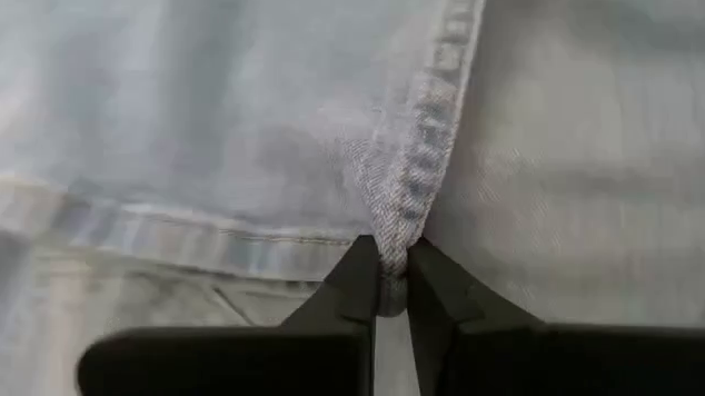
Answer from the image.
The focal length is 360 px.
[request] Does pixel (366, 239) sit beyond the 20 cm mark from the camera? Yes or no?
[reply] no
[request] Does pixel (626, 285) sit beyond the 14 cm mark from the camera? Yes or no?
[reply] no
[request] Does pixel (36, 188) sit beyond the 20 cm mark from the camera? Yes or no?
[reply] no
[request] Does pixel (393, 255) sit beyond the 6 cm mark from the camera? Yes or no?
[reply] yes
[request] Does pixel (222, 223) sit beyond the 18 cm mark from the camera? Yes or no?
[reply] no
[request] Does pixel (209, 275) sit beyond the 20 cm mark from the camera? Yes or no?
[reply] no
